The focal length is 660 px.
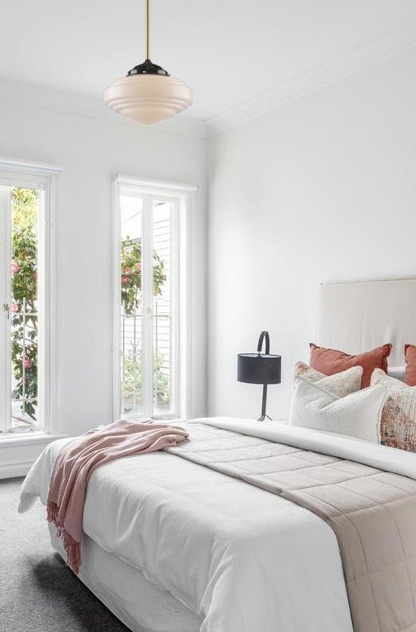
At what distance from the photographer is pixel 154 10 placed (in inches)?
136

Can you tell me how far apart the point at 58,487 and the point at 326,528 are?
138 centimetres

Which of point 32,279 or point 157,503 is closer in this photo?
point 157,503

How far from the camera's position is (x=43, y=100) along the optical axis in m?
4.73

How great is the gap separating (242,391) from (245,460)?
96.9 inches

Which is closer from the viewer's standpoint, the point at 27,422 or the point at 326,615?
the point at 326,615

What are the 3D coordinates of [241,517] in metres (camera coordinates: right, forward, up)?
(0.10, 2.07, -0.63)

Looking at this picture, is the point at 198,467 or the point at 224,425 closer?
the point at 198,467

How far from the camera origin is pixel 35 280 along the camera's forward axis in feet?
15.8

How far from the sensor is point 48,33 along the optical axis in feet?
12.3

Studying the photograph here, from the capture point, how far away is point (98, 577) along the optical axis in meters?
2.70

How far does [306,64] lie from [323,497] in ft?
9.94

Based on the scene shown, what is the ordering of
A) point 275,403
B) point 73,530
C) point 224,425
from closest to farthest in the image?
point 73,530
point 224,425
point 275,403

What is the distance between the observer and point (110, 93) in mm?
2770

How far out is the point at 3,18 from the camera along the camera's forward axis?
3.56 m

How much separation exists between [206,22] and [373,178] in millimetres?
1350

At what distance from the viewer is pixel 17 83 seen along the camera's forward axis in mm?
4577

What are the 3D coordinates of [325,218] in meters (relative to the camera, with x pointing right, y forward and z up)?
(0.79, 4.37, 0.66)

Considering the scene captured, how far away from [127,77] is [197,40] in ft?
4.21

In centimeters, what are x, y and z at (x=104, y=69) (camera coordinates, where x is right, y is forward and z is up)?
(-69, 431, 164)

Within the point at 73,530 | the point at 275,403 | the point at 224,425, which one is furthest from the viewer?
the point at 275,403

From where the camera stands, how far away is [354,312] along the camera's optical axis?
13.0 ft

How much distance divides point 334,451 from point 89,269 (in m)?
2.79
